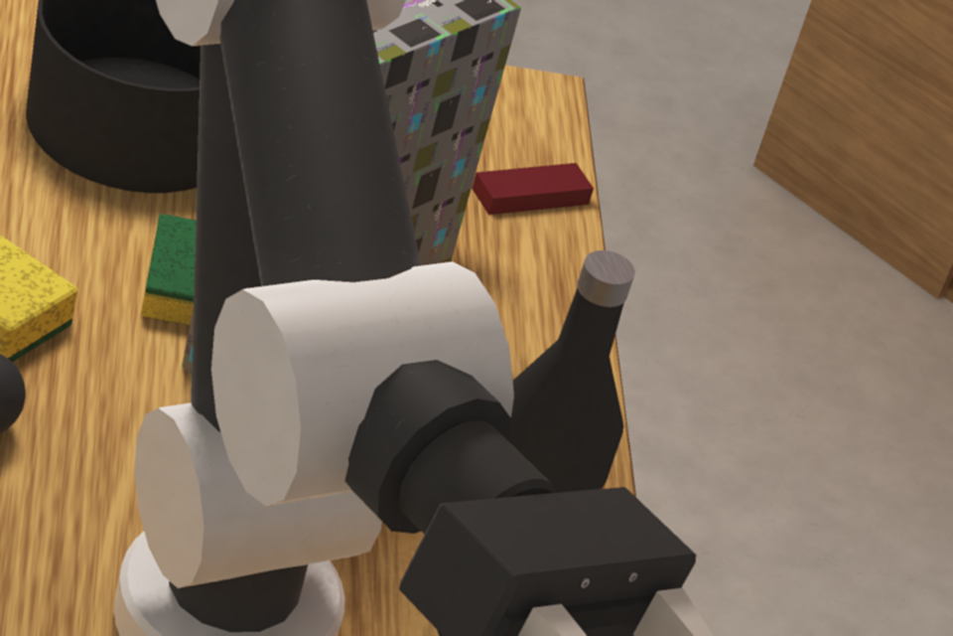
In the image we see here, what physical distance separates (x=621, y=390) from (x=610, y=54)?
5.462 ft

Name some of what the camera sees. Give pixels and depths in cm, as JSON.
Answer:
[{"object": "block", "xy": [532, 188], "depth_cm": 213.1}]

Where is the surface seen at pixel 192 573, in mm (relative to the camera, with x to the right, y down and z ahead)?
(-164, 148, 1619)

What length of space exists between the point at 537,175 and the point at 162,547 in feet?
1.945

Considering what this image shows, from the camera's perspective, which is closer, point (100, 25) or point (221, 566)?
point (221, 566)

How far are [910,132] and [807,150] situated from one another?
16.1 centimetres

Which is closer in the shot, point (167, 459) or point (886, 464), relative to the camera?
point (167, 459)

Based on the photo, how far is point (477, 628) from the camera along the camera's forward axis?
1250 millimetres

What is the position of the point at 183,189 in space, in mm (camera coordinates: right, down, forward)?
(-215, -94, 2059)

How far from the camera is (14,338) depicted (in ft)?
6.108

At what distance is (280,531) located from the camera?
162.1 centimetres

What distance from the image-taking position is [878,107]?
3.321 m

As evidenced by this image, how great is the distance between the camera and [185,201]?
2.052 metres

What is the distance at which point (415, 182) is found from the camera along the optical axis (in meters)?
1.885

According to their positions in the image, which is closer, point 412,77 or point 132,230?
point 412,77

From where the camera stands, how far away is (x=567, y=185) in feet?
7.033

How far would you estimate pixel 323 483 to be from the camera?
1.350 metres

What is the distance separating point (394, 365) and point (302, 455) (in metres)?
0.062
